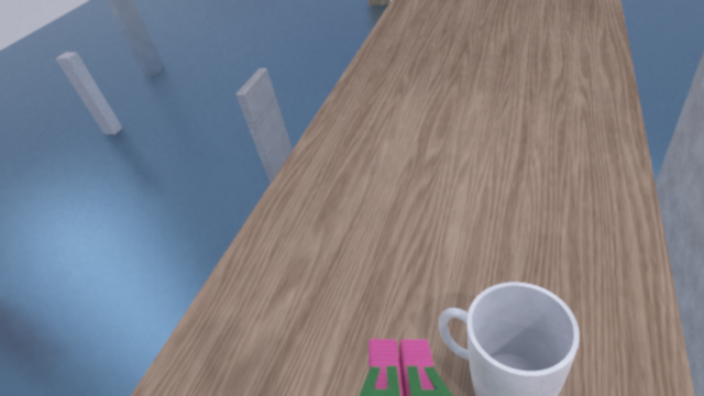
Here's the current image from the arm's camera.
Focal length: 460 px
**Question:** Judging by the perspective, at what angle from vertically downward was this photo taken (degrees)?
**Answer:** 48

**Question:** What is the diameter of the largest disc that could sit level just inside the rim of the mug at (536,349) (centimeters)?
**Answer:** 9

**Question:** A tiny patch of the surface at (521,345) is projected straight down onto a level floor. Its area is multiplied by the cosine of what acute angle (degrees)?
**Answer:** 85

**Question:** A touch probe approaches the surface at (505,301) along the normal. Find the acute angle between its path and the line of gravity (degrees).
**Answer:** 89

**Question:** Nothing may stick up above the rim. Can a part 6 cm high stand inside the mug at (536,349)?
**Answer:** yes

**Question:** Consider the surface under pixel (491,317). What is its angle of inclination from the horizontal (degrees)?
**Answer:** 88

